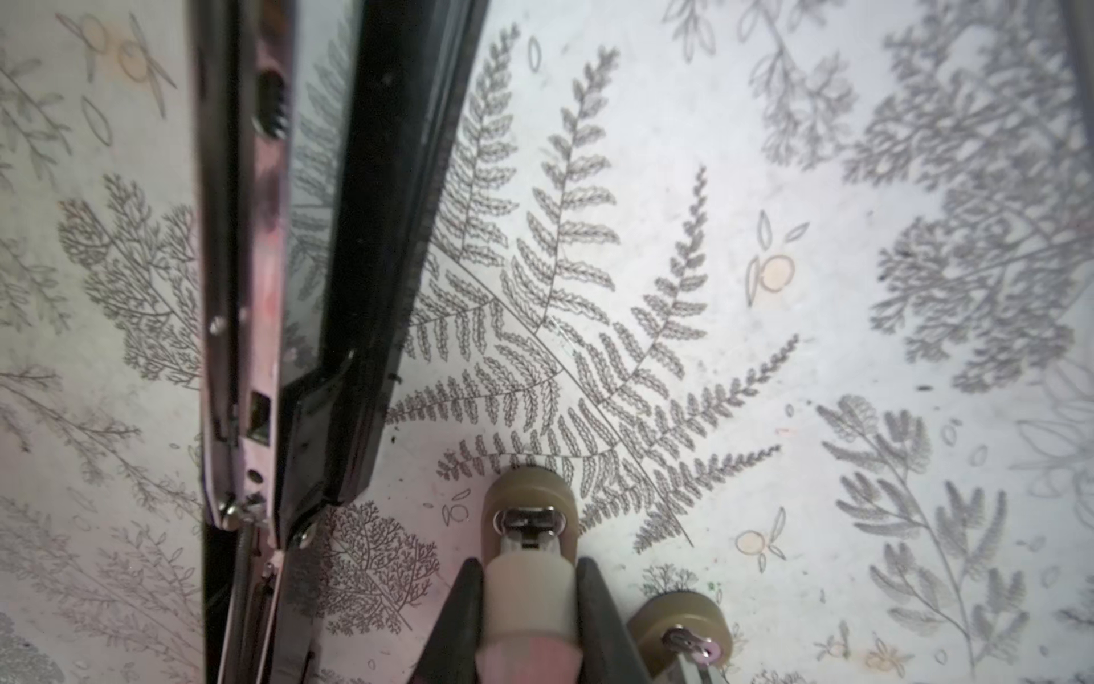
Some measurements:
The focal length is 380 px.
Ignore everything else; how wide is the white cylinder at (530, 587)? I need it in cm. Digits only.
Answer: 1.9
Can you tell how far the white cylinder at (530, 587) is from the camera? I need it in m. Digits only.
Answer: 0.078
